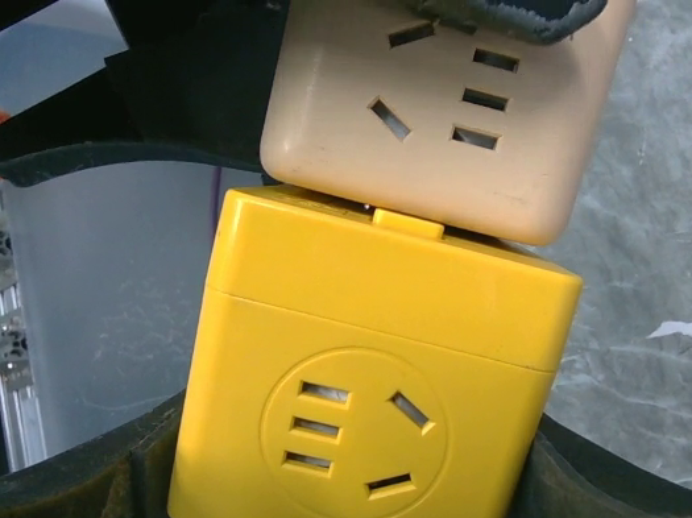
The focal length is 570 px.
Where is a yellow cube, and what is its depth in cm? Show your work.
Pixel: (384, 323)
Edge pixels: (195, 346), (534, 430)
Size in the image = sqrt((534 - 195)^2 + (430 - 346)^2) = 349 px
Physical size: about 5.8 cm
Distance = focal length * physical size / size in the image = 570 * 5.8 / 349 = 9.5 cm
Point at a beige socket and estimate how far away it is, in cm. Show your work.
Pixel: (434, 117)
Edge pixels: (281, 54), (596, 125)
Size in the image = sqrt((596 - 281)^2 + (125 - 54)^2) = 323 px
Physical size: about 5.3 cm
Distance = focal length * physical size / size in the image = 570 * 5.3 / 323 = 9.4 cm
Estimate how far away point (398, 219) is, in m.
0.095
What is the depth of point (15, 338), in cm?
63.7
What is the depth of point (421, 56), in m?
0.091
